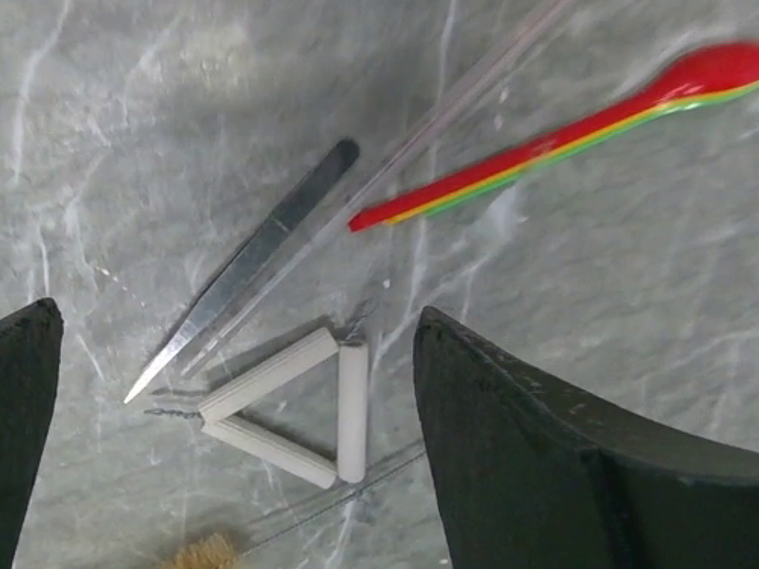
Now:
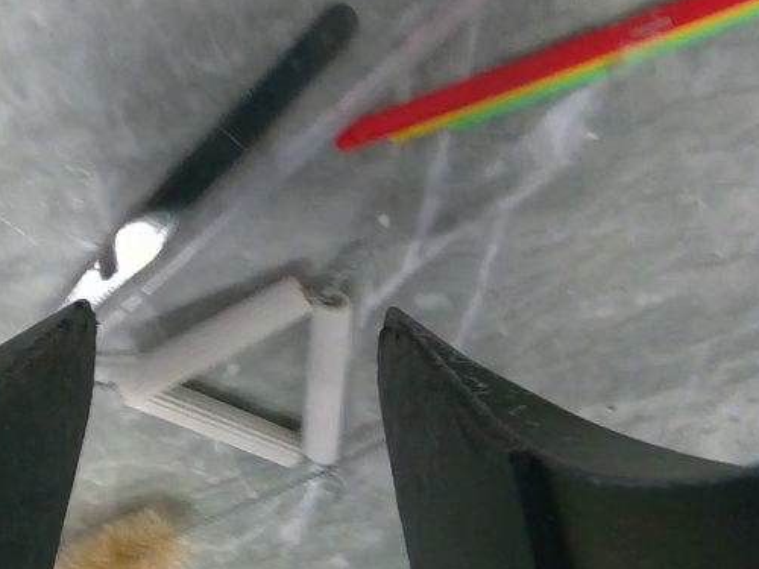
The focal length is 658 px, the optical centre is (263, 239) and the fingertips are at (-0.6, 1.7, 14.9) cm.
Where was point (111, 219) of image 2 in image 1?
[197, 286]
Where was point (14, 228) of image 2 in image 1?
[131, 294]
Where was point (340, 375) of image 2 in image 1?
[363, 406]
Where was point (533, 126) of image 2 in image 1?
[482, 214]
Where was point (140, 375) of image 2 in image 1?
[212, 408]
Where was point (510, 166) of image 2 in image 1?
[470, 242]
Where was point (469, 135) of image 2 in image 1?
[439, 221]
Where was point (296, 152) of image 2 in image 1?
[324, 235]
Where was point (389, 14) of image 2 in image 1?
[379, 144]
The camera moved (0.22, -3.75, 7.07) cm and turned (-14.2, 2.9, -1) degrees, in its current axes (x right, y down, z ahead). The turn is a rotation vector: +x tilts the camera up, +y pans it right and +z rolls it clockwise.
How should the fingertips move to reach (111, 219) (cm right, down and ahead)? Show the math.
Same point in image 1: (197, 286)
Lens distortion: small
With the camera's turn undone = (197, 286) rotated by (14.2, -2.9, 1) degrees = (162, 120)
Parallax in y = 120 − 219 = -99 px
Pixels from centre = 120 − 239 = -119 px
Depth = (focal length × move down − pixels from centre × move ahead) ÷ parallax = (658 × (-3.75) − (-119) × 7.07) ÷ (-99) = (-2467.5 − (-841.33)) ÷ (-99) = -1626.17 ÷ (-99) = 16.4 cm
Right of the camera = (x − centre x) × depth ÷ focal length = (111 − 263) × 16.4 ÷ 658 = -3.8 cm
Down from the camera = (y − centre y) × depth ÷ focal length = (219 − 239) × 16.4 ÷ 658 = -0.5 cm
Offset = (right, down, depth) − fingertips = (-3.8, -0.5, 16.4) − (-0.6, 1.7, 14.9) = (-3.2, -2.2, 1.5) cm
Between the fingers? no
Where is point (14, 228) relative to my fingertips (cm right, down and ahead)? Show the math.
Same point in image 1: (131, 294)
Lens distortion: small
With the camera's turn undone = (131, 294) rotated by (14.2, -2.9, 1) degrees = (95, 127)
Parallax in y = 127 − 228 = -101 px
Pixels from centre = 127 − 239 = -112 px
Depth = (focal length × move down − pixels from centre × move ahead) ÷ parallax = (658 × (-3.75) − (-112) × 7.07) ÷ (-101) = (-2467.5 − (-791.84)) ÷ (-101) = -1675.66 ÷ (-101) = 16.6 cm
Right of the camera = (x − centre x) × depth ÷ focal length = (14 − 263) × 16.6 ÷ 658 = -6.3 cm
Down from the camera = (y − centre y) × depth ÷ focal length = (228 − 239) × 16.6 ÷ 658 = -0.3 cm
Offset = (right, down, depth) − fingertips = (-6.3, -0.3, 16.6) − (-0.6, 1.7, 14.9) = (-5.7, -2.0, 1.7) cm
Between the fingers? no
